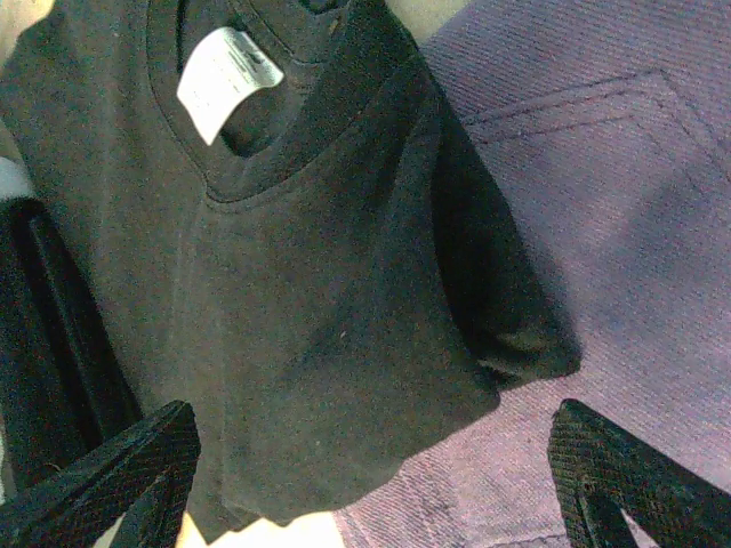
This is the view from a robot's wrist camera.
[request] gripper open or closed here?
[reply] The gripper is open, with its two fingers spread wide apart.
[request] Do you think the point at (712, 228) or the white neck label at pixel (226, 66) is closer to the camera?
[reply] the point at (712, 228)
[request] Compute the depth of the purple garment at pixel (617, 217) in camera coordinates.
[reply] approximately 4.7 inches
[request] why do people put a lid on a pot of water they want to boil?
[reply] The lid traps heat and steam, so the water boils faster.
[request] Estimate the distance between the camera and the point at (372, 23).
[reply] approximately 5.3 inches
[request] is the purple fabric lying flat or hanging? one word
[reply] Flat
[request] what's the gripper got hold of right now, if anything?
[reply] It isn't holding anything.
